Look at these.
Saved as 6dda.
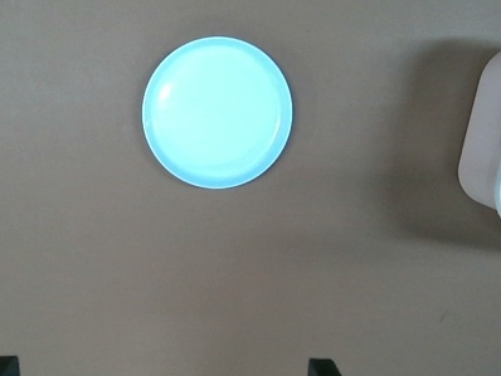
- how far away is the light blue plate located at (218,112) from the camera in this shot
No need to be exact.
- 618 mm
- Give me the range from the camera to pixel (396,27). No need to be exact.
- 631 mm
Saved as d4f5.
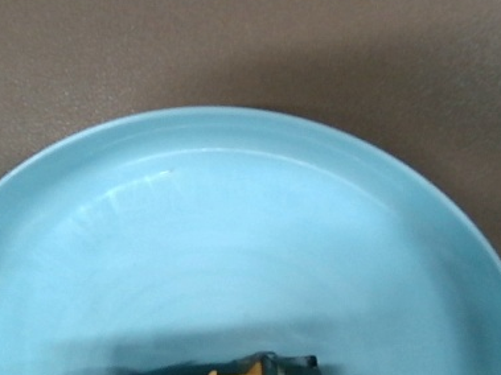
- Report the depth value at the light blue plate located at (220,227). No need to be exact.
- 146 mm
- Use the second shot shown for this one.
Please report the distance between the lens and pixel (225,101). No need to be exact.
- 151 mm
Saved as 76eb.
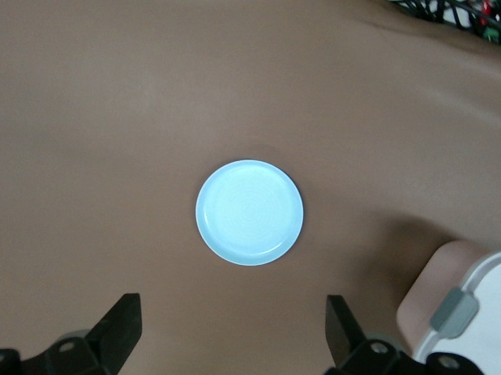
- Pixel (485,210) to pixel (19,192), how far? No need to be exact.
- 842 mm
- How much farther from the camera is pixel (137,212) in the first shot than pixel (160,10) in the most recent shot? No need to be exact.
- 96 mm
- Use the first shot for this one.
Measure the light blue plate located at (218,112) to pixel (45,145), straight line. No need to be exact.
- 228 mm
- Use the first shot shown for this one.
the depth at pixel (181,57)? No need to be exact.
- 600 mm
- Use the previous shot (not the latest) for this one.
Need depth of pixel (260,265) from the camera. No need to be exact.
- 147 mm
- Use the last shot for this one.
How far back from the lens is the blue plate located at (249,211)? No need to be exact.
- 554 mm
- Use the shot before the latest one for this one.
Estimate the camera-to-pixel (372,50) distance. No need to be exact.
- 147 mm
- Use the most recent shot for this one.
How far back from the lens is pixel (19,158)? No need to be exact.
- 584 mm
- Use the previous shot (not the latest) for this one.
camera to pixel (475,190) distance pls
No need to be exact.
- 151 mm
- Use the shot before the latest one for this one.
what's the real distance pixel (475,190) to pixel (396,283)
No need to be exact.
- 37 mm
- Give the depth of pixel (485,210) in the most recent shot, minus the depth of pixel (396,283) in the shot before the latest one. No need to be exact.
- 386 mm
